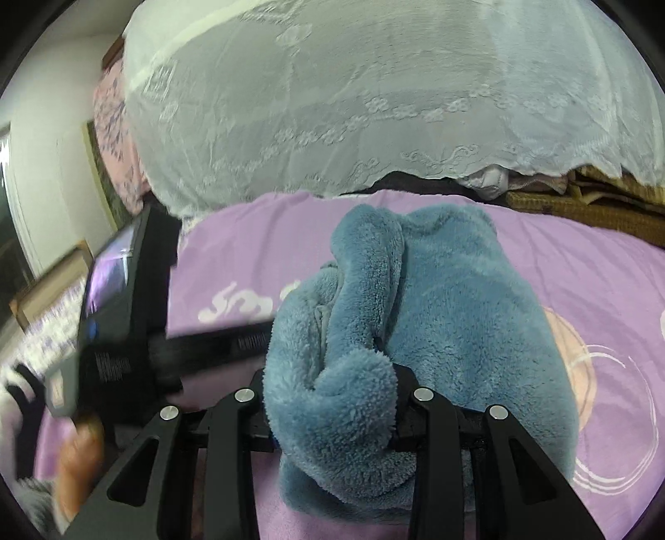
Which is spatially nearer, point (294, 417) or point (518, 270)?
point (294, 417)

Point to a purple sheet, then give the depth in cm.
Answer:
[258,249], 38.8 cm

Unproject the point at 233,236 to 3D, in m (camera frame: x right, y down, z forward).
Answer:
(-0.201, -0.092, 0.475)

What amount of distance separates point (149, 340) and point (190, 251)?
0.48 metres

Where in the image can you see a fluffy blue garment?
(437,315)

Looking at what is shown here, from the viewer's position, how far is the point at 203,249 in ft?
1.59

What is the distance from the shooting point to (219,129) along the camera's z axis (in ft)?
1.81

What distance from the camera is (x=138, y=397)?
0.227ft

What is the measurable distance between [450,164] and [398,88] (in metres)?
0.20

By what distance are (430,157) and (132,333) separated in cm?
56.4

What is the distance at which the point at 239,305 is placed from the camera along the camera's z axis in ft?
0.94

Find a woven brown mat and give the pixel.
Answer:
(580,207)

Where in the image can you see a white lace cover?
(374, 104)

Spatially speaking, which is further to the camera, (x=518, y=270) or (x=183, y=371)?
(x=518, y=270)

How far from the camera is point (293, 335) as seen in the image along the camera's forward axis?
3.42 inches

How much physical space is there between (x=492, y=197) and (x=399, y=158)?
0.22 metres

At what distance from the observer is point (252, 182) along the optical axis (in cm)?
63.8

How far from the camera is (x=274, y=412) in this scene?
6.6 cm

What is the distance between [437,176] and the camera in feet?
1.61

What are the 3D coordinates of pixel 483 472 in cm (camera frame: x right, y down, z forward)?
(4.5, 5.7, 5.1)

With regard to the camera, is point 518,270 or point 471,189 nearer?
point 518,270
